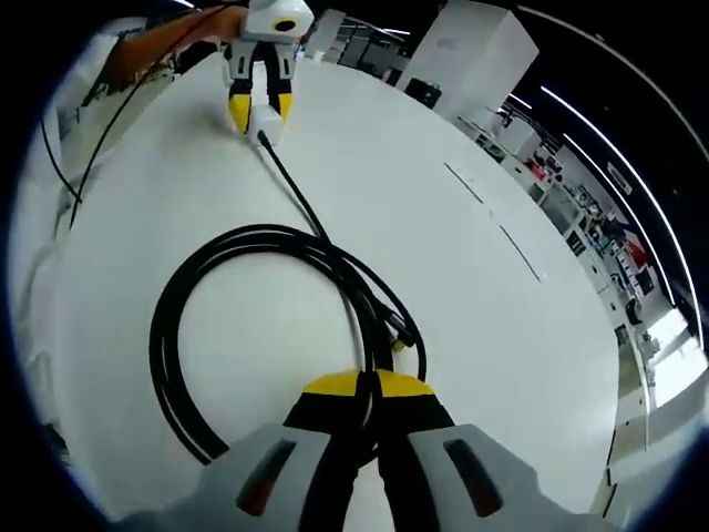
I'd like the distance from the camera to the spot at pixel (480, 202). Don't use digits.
thirty-nine centimetres
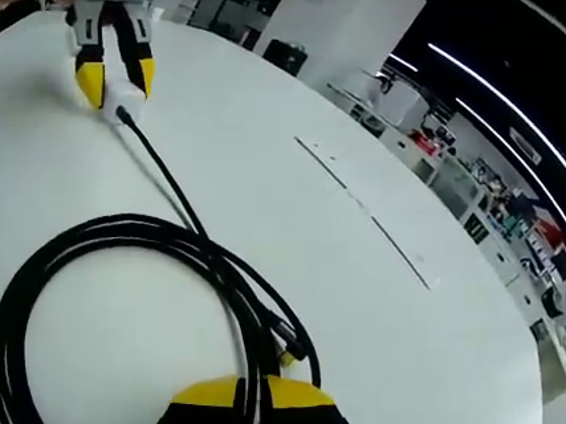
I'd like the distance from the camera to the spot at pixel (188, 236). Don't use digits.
sixteen centimetres
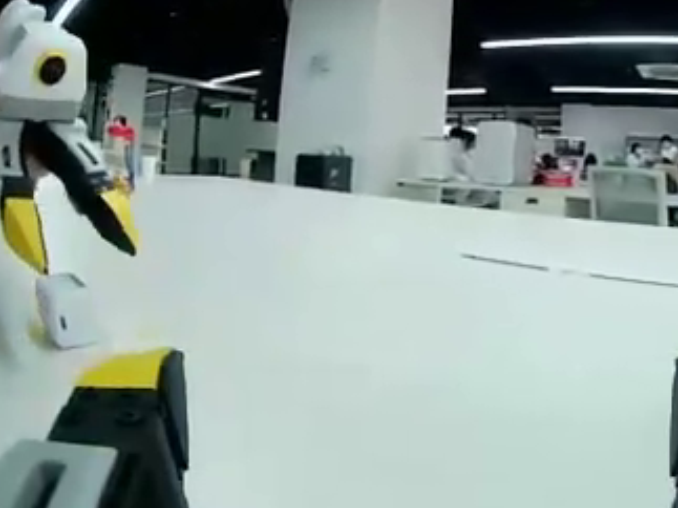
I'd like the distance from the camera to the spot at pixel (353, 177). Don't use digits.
three hundred thirty-seven centimetres
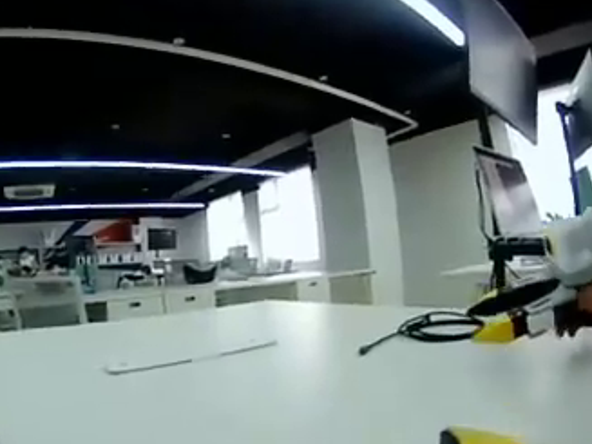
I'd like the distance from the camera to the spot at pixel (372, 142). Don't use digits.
five hundred four centimetres
